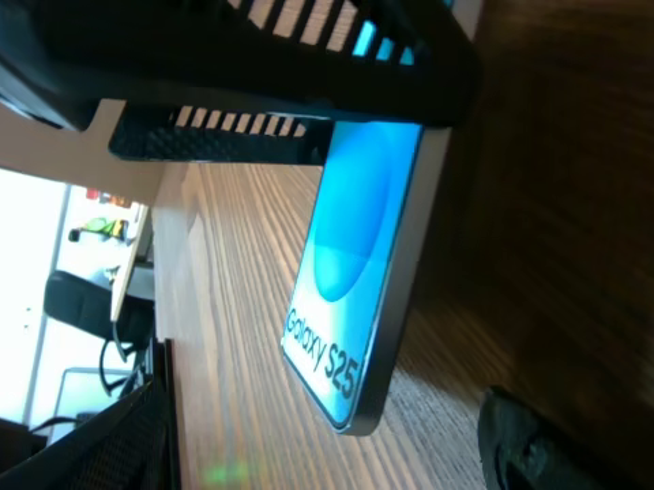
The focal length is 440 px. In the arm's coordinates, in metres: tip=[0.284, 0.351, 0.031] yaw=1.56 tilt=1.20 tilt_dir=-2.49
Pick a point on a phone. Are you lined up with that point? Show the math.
Phone: at (383, 165)
Spot straight below the gripper: (340, 406)
Gap right in the image: about 0.016 m
Gap up in the image: about 0.054 m
Image right, in the arm's axes = (cos(yaw), sin(yaw)) = (cos(1.56), sin(1.56)) = (0.011, 1.000)
Image up, in the arm's axes = (-sin(yaw), cos(yaw)) = (-1.000, 0.011)
Move = gap right * image right + gap up * image up = 0.016 * (0.011, 1.000) + 0.054 * (-1.000, 0.011) = (-0.054, 0.017) m
New position = tip + move = (0.284, 0.351) + (-0.054, 0.017) = (0.230, 0.368) m
Length of the move = sqrt((-0.054)^2 + 0.017^2) = 0.057 m
Lined up (within 0.02 m)? 0.057 >= 0.02, so no
